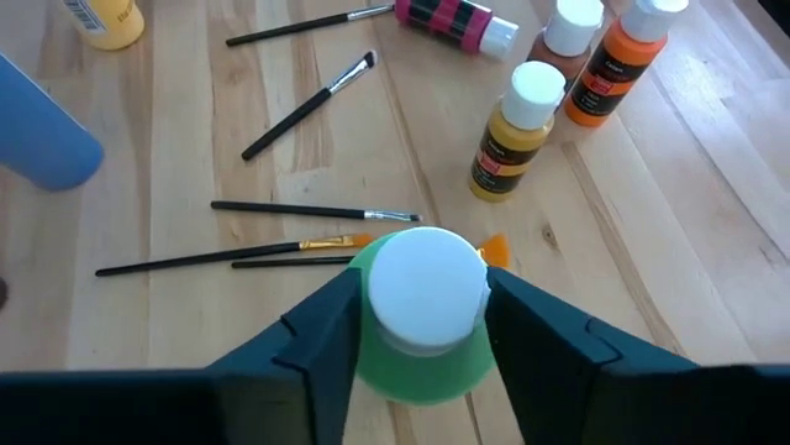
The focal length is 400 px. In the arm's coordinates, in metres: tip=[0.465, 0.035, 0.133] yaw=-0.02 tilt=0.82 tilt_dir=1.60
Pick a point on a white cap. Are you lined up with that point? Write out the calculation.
White cap: pixel (428, 291)
Spot straight below the gripper: (432, 286)
Offset right in the picture ≈ -0.001 m
Offset up in the picture ≈ -0.004 m
Picture right, in the arm's axes = (cos(yaw), sin(yaw)) = (cos(-0.02), sin(-0.02)) = (1.000, -0.020)
Picture up, in the arm's axes = (-sin(yaw), cos(yaw)) = (0.020, 1.000)
Move = offset right × picture right + offset up × picture up = -0.001 × (1.000, -0.020) + (-0.004) × (0.020, 1.000) = (-0.001, -0.004) m
Target = tip + move = (0.465, 0.035) + (-0.001, -0.004) = (0.464, 0.031) m
Length of the move = √((-0.001)² + (-0.004)²) = 0.004 m
Lined up (within 0.02 m)? 0.004 < 0.02, so yes
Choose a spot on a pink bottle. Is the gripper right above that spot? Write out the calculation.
Pink bottle: pixel (457, 20)
Spot straight below the gripper: (432, 286)
Offset right in the picture ≈ 0.033 m
Offset up in the picture ≈ 0.245 m
Picture right, in the arm's axes = (cos(yaw), sin(yaw)) = (cos(-0.02), sin(-0.02)) = (1.000, -0.020)
Picture up, in the arm's axes = (-sin(yaw), cos(yaw)) = (0.020, 1.000)
Move = offset right × picture right + offset up × picture up = 0.033 × (1.000, -0.020) + 0.245 × (0.020, 1.000) = (0.038, 0.244) m
Target = tip + move = (0.465, 0.035) + (0.038, 0.244) = (0.503, 0.279) m
Length of the move = √(0.038² + 0.244²) = 0.247 m
Lined up (within 0.02 m)? 0.247 ≥ 0.02, so no
